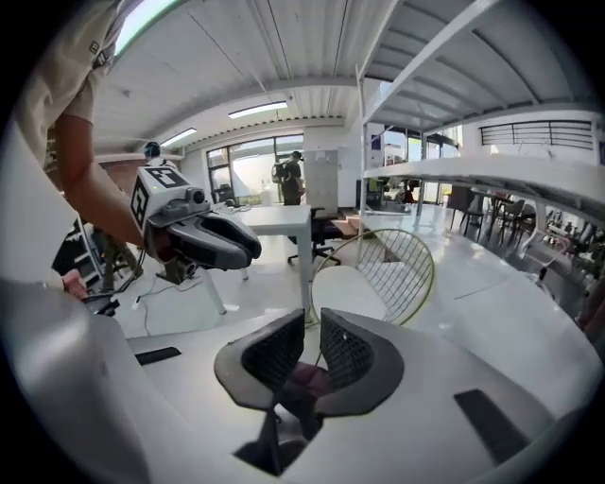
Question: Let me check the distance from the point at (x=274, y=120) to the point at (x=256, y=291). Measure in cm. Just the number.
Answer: 458

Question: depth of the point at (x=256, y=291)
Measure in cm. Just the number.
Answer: 130

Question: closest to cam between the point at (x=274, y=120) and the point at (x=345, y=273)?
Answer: point at (x=345, y=273)

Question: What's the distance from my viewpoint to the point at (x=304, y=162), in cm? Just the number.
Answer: 358

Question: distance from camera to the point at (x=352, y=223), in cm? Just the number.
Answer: 276

